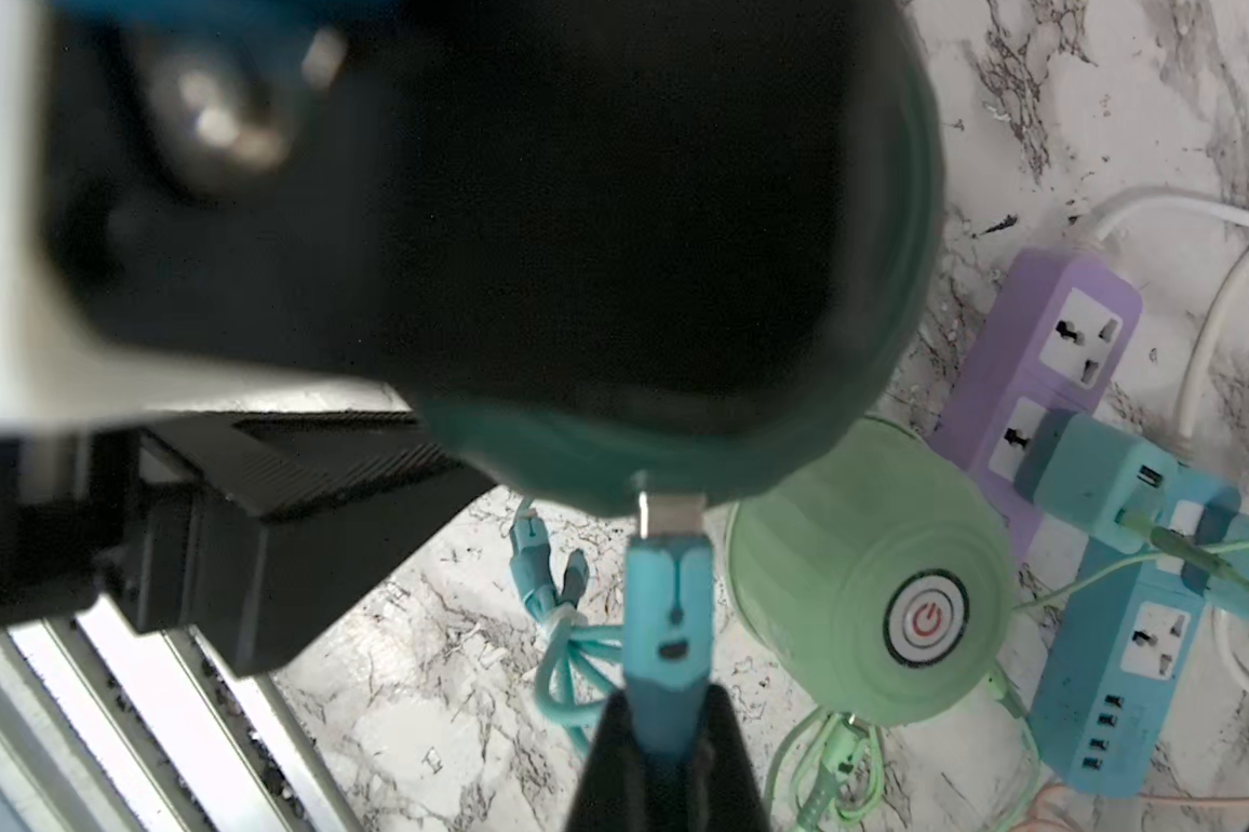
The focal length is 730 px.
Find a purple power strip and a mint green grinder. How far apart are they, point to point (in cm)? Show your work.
Purple power strip: pixel (1048, 350), depth ~ 32.0 cm
Mint green grinder: pixel (868, 552), depth ~ 21.1 cm
Difference across the image ~ 12.1 cm
Depth difference = 32.0 - 21.1 = 10.9 cm
Straight-line distance = sqrt(difference across the image**2 + depth difference**2) = sqrt(12.1**2 + 10.9**2) = 16.3 cm
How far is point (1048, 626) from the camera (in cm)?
37.9
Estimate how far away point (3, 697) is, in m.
0.258
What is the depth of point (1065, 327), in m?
0.324
